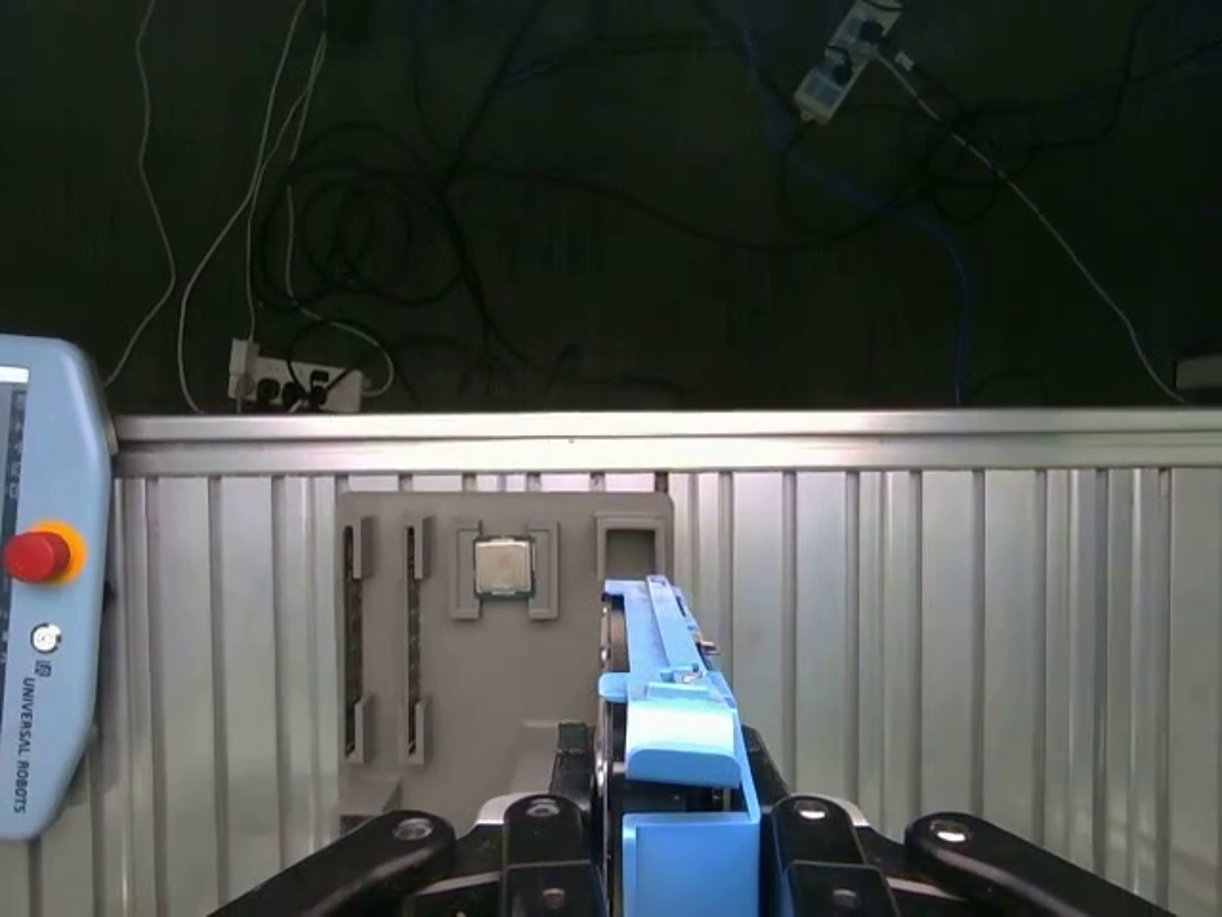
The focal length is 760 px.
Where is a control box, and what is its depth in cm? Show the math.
Location: (58, 440)
Opposite edges: (57, 342), (57, 814)
Size in pixels = 814 - 342 = 472 px
Physical size ≈ 27.8 cm
Distance from the camera = focal length × physical size / size in pixels = 760 × 27.8 / 472 = 44.8 cm
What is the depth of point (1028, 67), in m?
1.298
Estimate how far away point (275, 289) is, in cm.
128.2
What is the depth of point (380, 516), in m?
0.456
